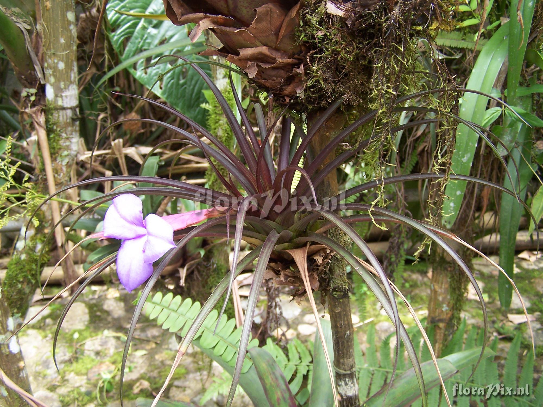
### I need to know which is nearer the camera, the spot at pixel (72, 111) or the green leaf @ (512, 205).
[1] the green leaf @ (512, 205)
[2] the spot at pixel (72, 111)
1

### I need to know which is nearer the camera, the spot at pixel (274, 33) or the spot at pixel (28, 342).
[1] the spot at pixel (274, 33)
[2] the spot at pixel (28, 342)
1

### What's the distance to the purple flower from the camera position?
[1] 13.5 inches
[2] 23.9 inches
1

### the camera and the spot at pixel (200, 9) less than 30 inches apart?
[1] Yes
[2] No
1

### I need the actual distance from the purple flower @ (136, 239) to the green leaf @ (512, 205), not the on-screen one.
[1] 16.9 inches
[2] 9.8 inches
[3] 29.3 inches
1

